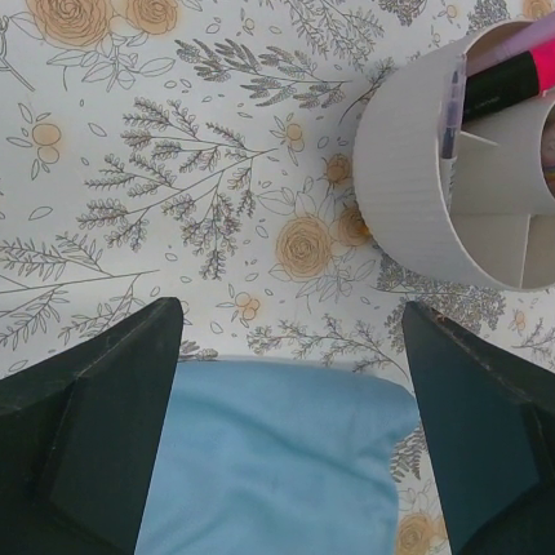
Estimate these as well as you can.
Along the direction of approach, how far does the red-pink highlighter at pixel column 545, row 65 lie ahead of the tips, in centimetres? The approach depth from the fingertips to the red-pink highlighter at pixel column 545, row 65 is about 15.2 cm.
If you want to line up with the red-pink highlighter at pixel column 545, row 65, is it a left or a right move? To grasp the red-pink highlighter at pixel column 545, row 65, the jaws have to slide right.
